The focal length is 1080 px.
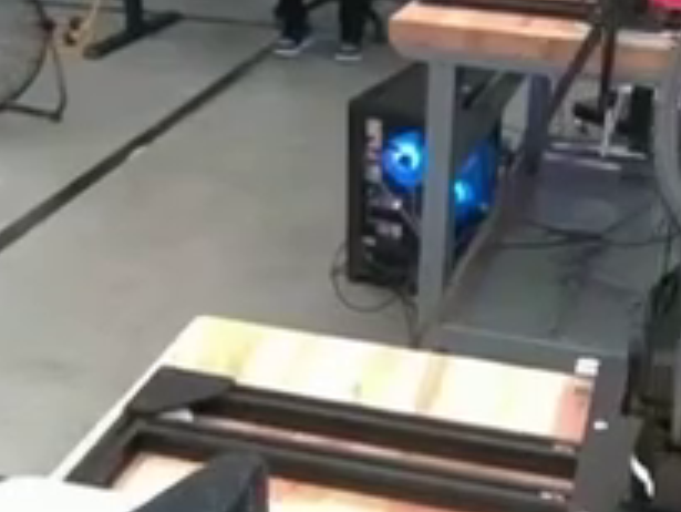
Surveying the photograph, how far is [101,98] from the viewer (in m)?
4.23

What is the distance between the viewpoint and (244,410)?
2.556 feet

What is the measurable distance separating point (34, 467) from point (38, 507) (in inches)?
63.80

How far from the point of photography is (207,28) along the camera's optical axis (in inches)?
204.94

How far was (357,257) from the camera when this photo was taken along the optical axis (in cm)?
273.0

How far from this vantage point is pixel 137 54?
4770 millimetres

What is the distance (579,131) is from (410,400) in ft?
8.06

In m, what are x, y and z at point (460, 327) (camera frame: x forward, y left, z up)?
(2.244, -0.255, -0.152)

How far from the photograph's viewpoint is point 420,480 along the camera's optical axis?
702 mm

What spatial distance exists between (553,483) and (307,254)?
7.605ft

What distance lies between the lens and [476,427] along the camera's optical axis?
2.465 feet

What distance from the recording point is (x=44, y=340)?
8.418 feet

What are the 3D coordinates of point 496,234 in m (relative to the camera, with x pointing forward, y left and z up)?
(2.620, -0.387, 0.050)

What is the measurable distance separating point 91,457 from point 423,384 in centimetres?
25.5

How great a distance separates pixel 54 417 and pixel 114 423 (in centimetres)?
160.3

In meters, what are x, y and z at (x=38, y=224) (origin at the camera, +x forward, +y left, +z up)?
(3.165, 0.857, 0.086)

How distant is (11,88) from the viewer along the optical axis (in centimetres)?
386.4

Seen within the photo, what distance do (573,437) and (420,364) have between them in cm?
14.9
